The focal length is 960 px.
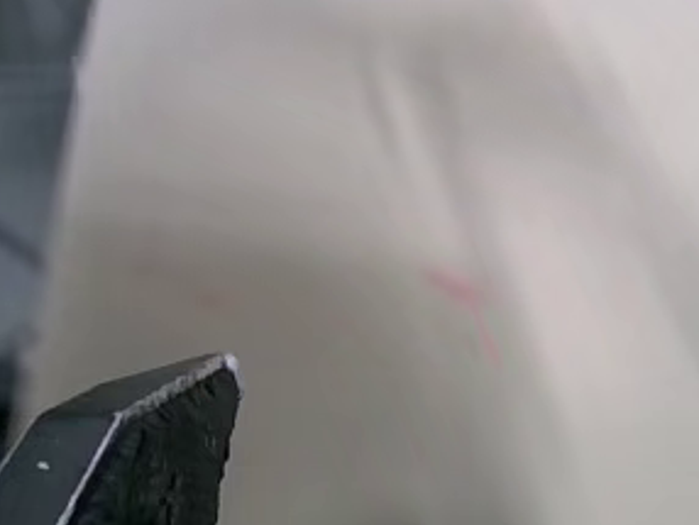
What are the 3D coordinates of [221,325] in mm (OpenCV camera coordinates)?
(-37, 19, 293)

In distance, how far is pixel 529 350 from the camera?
0.30 m

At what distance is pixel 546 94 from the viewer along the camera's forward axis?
417 mm

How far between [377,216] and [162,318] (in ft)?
0.29

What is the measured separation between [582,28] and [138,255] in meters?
0.27

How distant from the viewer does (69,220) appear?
1.033 ft

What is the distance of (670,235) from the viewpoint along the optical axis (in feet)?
1.18

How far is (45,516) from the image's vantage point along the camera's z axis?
0.217 feet

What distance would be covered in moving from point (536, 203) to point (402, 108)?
0.226 ft

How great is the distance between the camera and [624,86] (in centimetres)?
43.6

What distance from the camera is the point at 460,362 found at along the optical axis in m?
0.30

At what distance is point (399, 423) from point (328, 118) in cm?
14.3

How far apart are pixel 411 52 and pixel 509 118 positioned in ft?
0.18

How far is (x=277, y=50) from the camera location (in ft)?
1.32

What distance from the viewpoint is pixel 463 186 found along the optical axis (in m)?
0.36

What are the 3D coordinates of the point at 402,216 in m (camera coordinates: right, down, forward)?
(0.019, -0.016, 0.341)

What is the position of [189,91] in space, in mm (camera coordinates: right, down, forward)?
(-58, -63, 371)
